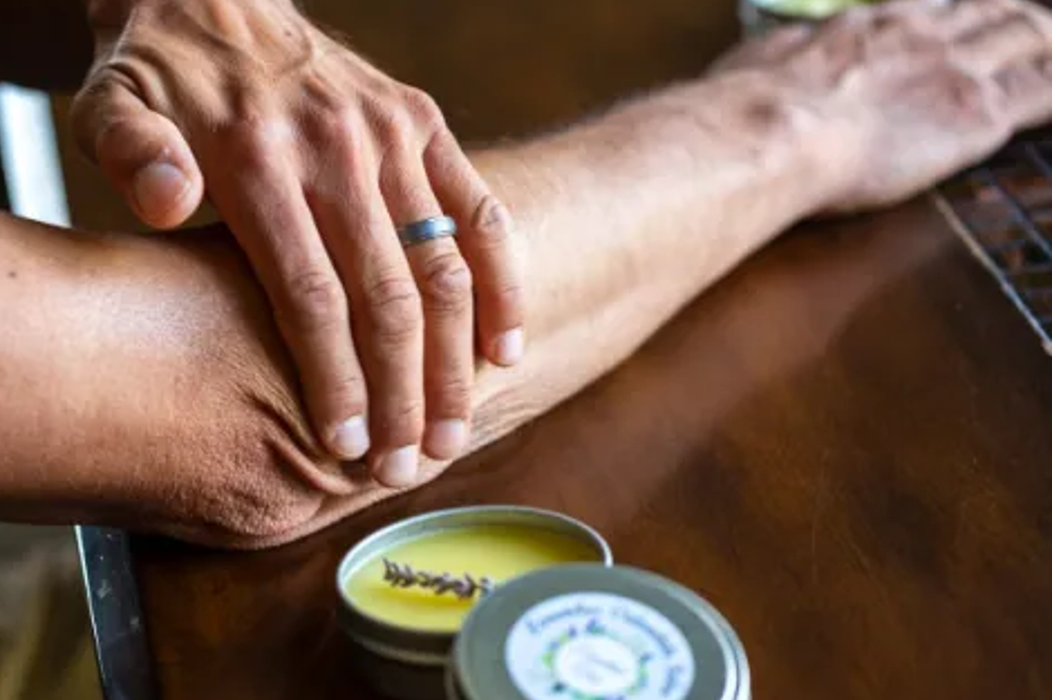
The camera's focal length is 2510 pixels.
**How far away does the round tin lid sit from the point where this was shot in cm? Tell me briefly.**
The round tin lid lies at roughly 55.0 centimetres from the camera.

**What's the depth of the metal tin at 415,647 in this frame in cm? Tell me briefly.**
The metal tin at 415,647 sits 57.1 centimetres from the camera.

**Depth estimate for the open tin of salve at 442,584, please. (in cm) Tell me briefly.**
The camera is separated from the open tin of salve at 442,584 by 59.3 centimetres.

